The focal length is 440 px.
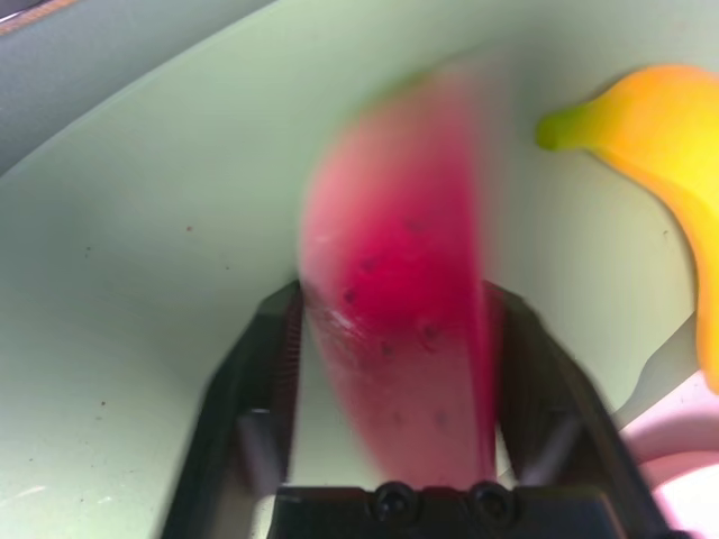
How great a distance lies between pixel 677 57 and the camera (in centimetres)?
14.5

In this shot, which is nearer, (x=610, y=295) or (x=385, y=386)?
(x=385, y=386)

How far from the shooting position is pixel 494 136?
138 millimetres

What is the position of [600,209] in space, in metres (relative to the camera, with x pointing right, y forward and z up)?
(0.086, 0.154, 0.021)

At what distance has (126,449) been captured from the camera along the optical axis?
0.463 ft

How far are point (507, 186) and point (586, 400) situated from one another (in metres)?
0.08

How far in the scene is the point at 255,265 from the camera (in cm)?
13.5

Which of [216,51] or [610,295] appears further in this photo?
[610,295]

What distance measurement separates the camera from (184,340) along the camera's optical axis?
0.14m

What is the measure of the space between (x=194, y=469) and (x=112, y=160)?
8.7 cm

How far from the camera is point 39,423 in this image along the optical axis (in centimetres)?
13.2

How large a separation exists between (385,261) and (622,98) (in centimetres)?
9.5

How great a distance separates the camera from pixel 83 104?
116 millimetres

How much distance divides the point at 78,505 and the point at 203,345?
6.8cm

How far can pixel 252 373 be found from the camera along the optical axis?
87 mm

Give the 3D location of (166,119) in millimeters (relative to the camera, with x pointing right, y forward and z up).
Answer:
(-50, 118, 40)

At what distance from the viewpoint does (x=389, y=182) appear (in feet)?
0.39

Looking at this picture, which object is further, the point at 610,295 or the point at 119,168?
the point at 610,295

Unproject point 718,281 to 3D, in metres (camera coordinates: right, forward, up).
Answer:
(0.134, 0.160, -0.005)

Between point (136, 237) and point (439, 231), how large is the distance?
0.279ft
